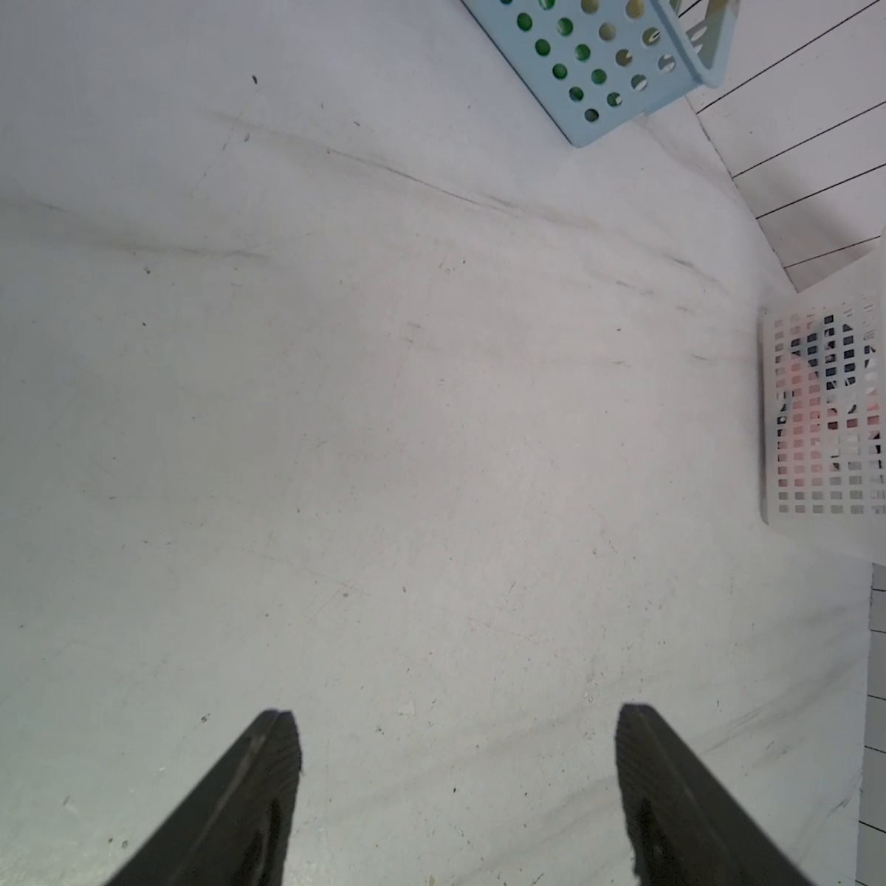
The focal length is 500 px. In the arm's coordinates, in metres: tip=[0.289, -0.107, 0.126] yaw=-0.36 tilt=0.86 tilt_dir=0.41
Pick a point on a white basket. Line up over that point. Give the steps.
White basket: at (835, 478)
Spot straight below the gripper: (235, 613)
Gap right in the picture ≈ 0.441 m
Gap up in the picture ≈ 0.047 m
Picture right, in the arm's axes = (cos(yaw), sin(yaw)) = (cos(-0.36), sin(-0.36)) = (0.936, -0.352)
Picture up, in the arm's axes = (-sin(yaw), cos(yaw)) = (0.352, 0.936)
Move = gap right × picture right + gap up × picture up = 0.441 × (0.936, -0.352) + 0.047 × (0.352, 0.936) = (0.429, -0.111) m
Goal = tip + move = (0.289, -0.107) + (0.429, -0.111) = (0.718, -0.218) m
Length of the move = √(0.429² + (-0.111)²) = 0.443 m
Lined up to begin with (within 0.02 m)? 0.443 ≥ 0.02, so no
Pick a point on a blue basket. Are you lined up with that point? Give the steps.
Blue basket: at (608, 60)
Spot straight below the gripper: (235, 613)
Gap right in the picture ≈ 0.167 m
Gap up in the picture ≈ 0.252 m
Picture right, in the arm's axes = (cos(yaw), sin(yaw)) = (cos(-0.36), sin(-0.36)) = (0.936, -0.352)
Picture up, in the arm's axes = (-sin(yaw), cos(yaw)) = (0.352, 0.936)
Move = gap right × picture right + gap up × picture up = 0.167 × (0.936, -0.352) + 0.252 × (0.352, 0.936) = (0.245, 0.177) m
Goal = tip + move = (0.289, -0.107) + (0.245, 0.177) = (0.534, 0.070) m
Length of the move = √(0.245² + 0.177²) = 0.302 m
Lined up (within 0.02 m)? 0.302 ≥ 0.02, so no
